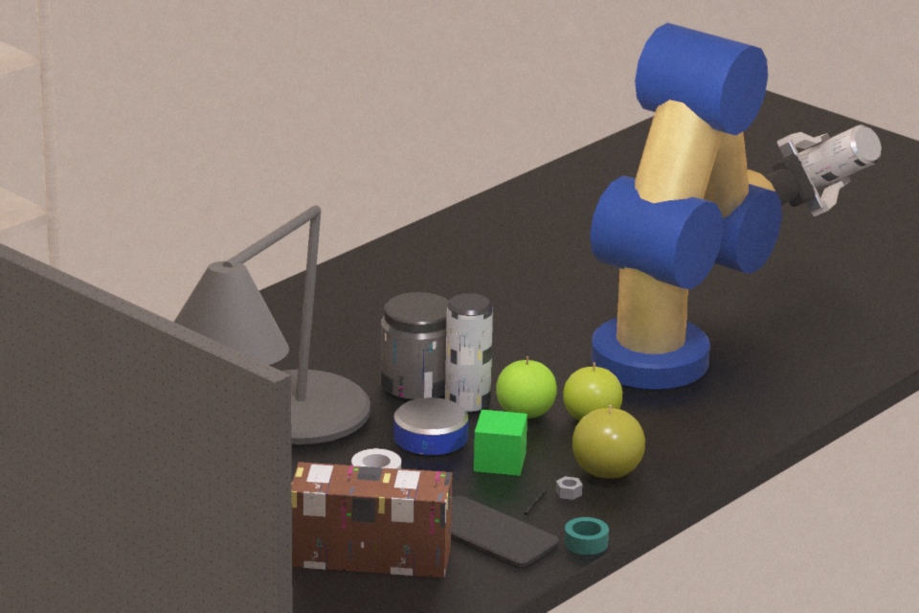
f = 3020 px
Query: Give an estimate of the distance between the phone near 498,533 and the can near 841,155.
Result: roughly 2.8ft
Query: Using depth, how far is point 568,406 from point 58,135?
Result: roughly 10.9ft
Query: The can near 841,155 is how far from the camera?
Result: roughly 12.6ft
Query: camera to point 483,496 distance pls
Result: roughly 11.0ft
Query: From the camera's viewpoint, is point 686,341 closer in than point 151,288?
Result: yes
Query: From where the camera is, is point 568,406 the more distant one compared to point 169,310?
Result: no
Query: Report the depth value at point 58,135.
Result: roughly 21.7ft
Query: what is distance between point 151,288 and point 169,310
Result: roughly 0.3ft
